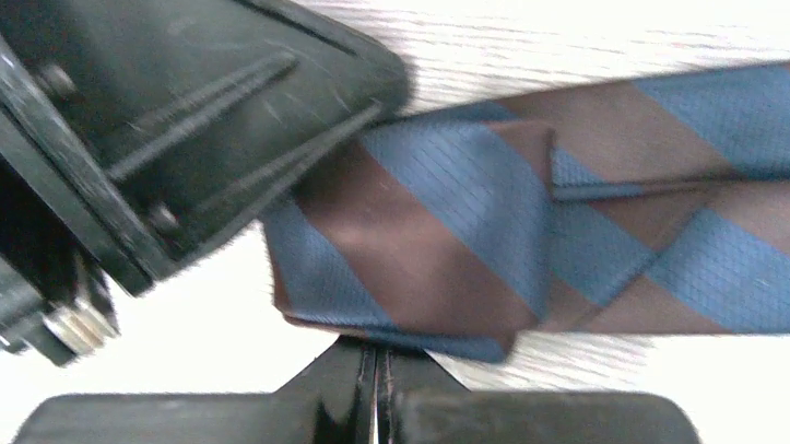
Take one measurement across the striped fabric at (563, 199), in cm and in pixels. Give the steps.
Physical span ≈ 6.1 cm
Edges: (554, 91), (574, 331)
Span in the image = √((574 − 554)² + (331 − 91)²) = 241 px
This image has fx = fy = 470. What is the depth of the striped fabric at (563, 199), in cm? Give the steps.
Distance = focal length × physical span / span in the image = 470 × 6.1 / 241 = 11.9 cm
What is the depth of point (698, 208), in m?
0.111
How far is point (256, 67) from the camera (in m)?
0.105
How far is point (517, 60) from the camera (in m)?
0.122
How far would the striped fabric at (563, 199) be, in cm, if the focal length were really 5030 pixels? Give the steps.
Distance = focal length × physical span / span in the image = 5030 × 6.1 / 241 = 127.3 cm
